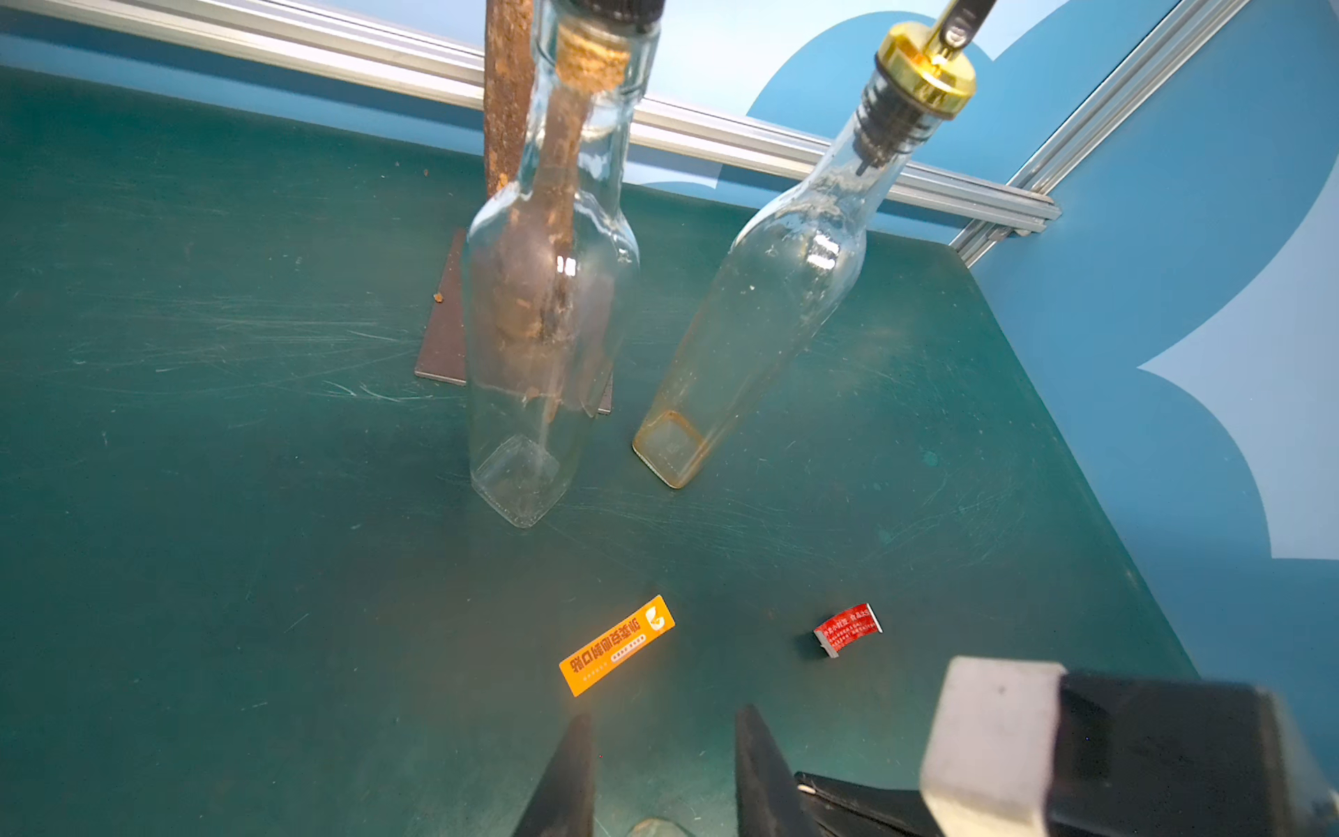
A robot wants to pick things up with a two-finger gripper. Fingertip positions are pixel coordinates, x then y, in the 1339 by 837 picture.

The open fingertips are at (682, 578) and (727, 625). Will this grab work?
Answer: No

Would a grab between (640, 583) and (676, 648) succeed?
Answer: Yes

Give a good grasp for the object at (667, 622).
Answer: [[633, 631], [677, 605]]

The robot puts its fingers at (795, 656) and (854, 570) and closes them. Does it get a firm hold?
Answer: No

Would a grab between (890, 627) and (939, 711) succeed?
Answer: No

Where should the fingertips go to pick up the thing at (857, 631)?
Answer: [[810, 675], [870, 590]]

